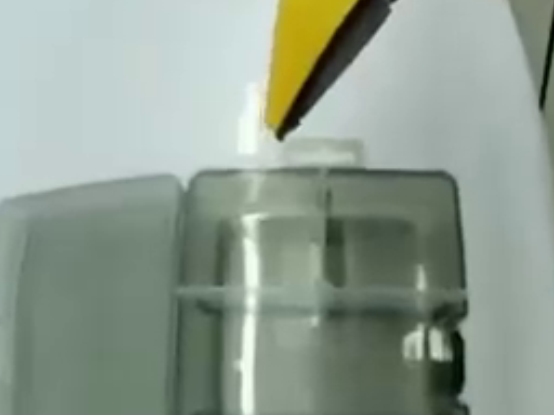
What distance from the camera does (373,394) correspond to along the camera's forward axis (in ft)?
0.665

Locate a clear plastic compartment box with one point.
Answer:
(438, 364)

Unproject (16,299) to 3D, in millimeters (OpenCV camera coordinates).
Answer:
(-146, 43, 224)

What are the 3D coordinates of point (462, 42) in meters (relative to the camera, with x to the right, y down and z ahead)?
(0.118, -0.116, 0.277)

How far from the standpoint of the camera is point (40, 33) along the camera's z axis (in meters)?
0.314

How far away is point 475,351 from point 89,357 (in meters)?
0.196

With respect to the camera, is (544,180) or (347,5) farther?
(544,180)

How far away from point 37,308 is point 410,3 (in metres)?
0.302

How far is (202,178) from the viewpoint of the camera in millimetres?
200

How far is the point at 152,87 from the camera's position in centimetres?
27.8

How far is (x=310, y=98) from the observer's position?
0.114 m

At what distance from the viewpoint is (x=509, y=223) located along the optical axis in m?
0.229

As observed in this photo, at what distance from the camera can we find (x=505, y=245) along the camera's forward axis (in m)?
0.225

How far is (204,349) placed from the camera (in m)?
0.205

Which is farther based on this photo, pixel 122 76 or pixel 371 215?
pixel 122 76

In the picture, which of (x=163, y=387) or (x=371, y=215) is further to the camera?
(x=371, y=215)

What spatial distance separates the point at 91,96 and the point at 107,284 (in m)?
0.132

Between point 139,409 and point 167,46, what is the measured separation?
0.733 feet
